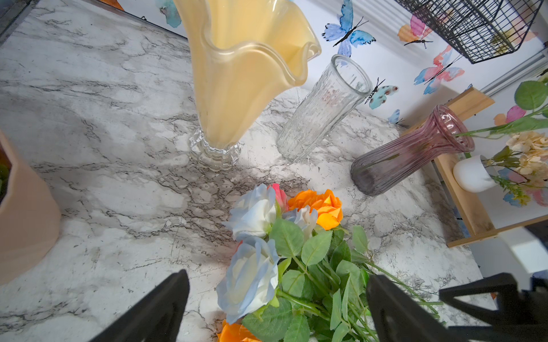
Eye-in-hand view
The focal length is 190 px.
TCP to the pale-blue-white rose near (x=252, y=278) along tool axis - 57 mm
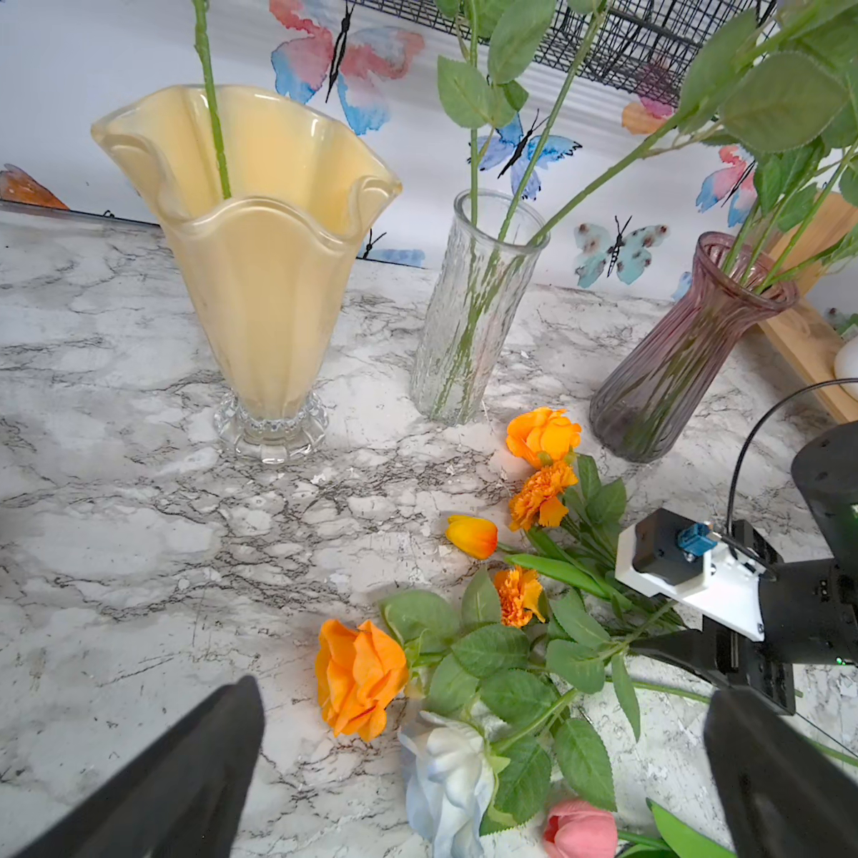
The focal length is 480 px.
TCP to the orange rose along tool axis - 133 mm
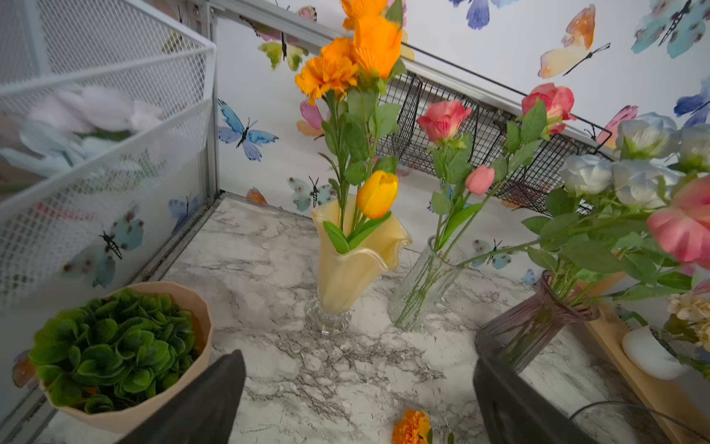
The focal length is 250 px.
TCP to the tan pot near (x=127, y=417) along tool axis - 72 mm
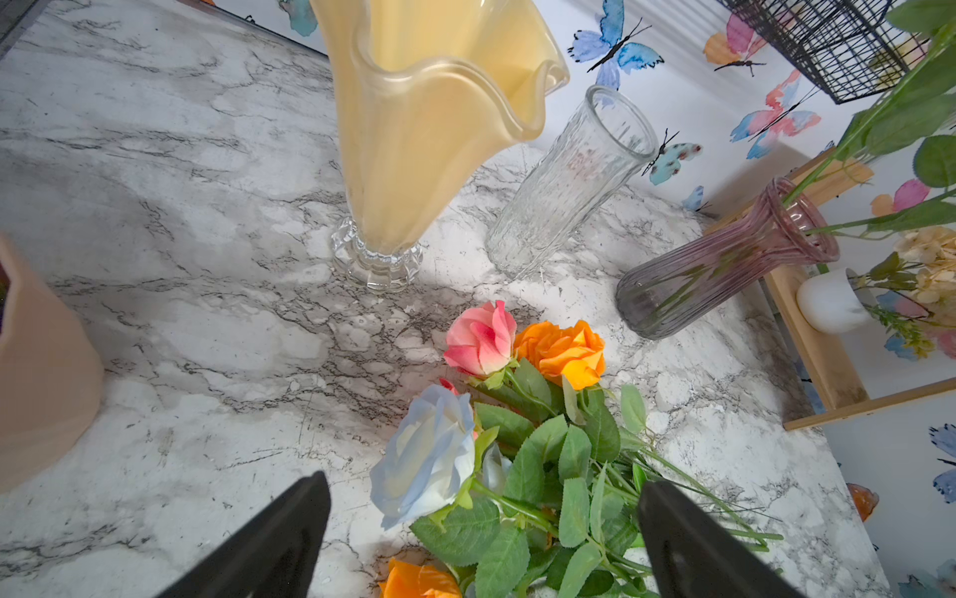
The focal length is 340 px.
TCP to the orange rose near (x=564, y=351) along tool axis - 176 mm
